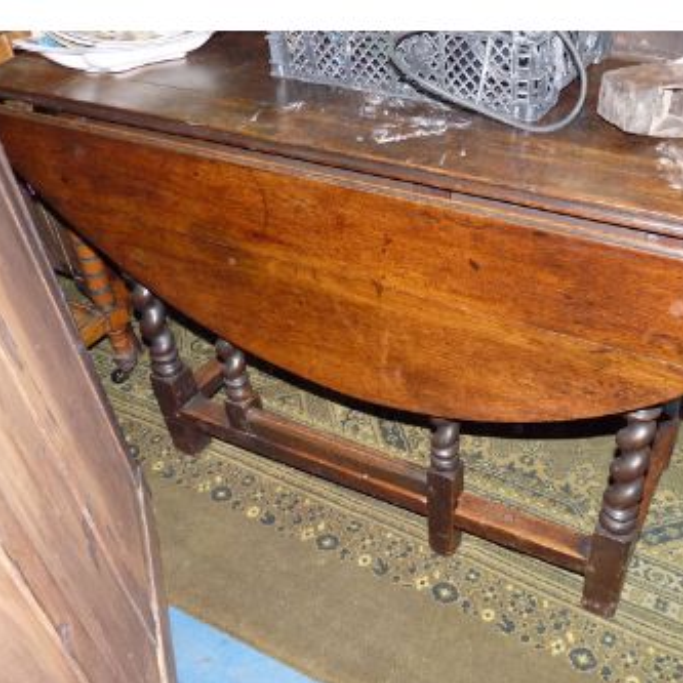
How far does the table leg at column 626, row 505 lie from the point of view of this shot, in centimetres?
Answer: Roughly 176.1 centimetres
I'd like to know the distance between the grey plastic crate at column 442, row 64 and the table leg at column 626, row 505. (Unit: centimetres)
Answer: Roughly 72.6 centimetres
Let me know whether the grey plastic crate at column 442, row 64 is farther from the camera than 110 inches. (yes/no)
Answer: No
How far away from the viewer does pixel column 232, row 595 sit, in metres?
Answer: Roughly 1.953 metres
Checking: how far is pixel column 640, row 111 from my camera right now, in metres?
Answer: Roughly 1.545 metres
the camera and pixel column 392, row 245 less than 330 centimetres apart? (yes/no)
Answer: Yes
